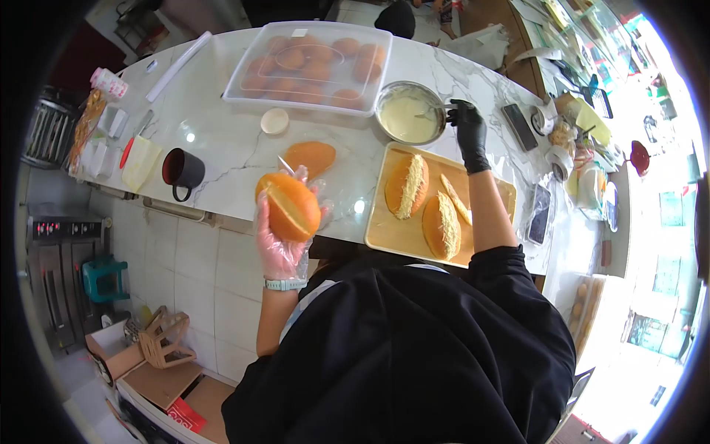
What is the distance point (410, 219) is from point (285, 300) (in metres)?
0.29

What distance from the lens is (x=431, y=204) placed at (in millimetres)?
459

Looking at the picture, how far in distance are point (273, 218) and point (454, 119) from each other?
0.38 meters

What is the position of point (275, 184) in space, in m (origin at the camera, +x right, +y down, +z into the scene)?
(-0.136, -0.068, 0.330)

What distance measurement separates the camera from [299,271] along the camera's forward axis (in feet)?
1.17

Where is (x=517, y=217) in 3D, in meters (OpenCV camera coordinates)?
(0.410, -0.030, 0.510)

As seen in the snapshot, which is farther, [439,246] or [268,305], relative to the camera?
[439,246]

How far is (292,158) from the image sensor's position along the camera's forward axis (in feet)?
1.47

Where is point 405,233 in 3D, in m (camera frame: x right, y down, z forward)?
(0.090, 0.011, 0.481)

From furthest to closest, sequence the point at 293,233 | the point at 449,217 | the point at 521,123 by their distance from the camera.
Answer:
the point at 521,123 → the point at 449,217 → the point at 293,233

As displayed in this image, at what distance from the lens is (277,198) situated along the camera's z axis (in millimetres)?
329

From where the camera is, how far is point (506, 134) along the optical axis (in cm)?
50.1

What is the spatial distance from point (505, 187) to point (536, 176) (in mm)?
171

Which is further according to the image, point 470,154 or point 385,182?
point 385,182

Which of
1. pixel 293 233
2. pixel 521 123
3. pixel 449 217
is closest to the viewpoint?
pixel 293 233

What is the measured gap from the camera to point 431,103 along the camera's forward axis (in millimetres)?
445

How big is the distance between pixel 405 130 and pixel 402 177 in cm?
11.6

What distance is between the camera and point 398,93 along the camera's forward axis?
0.46 m

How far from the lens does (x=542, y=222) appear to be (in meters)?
0.49

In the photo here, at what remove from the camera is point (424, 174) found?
1.473ft

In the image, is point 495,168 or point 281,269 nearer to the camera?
point 281,269

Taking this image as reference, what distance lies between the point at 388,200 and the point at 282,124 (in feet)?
0.94

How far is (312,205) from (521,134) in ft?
1.95
